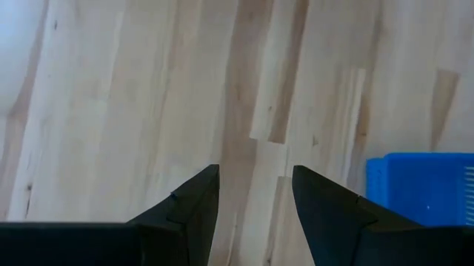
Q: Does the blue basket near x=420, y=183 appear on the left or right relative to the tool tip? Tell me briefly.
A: Pretty sure it's right.
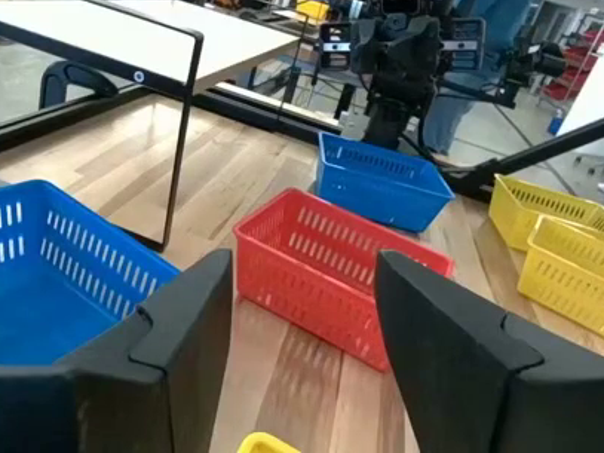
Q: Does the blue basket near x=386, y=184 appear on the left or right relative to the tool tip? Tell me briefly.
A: Pretty sure it's right.
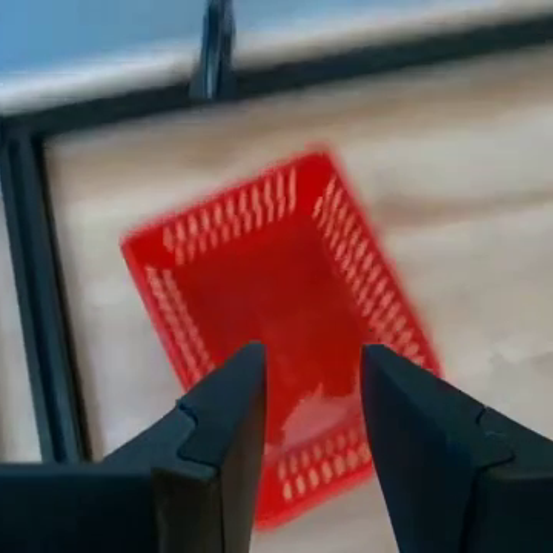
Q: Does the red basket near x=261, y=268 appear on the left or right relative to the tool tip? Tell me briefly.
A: Pretty sure it's left.
